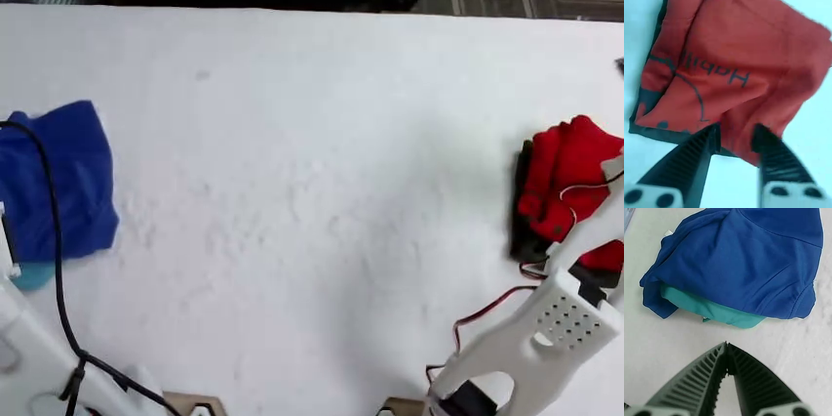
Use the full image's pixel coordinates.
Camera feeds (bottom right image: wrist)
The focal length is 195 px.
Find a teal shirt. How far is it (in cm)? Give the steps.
Location: (725, 314)
Endpoints: (660, 294), (754, 326)
Apparent size = sqrt((754 - 660)^2 + (326 - 294)^2) = 99 px
Actual size: about 13.8 cm
Depth = focal length * actual size / apparent size = 195 * 13.8 / 99 = 27.2 cm
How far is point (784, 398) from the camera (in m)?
0.083
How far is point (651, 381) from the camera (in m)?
0.321
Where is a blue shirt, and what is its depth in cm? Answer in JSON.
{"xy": [747, 263], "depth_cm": 26.0}
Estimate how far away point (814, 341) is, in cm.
27.4
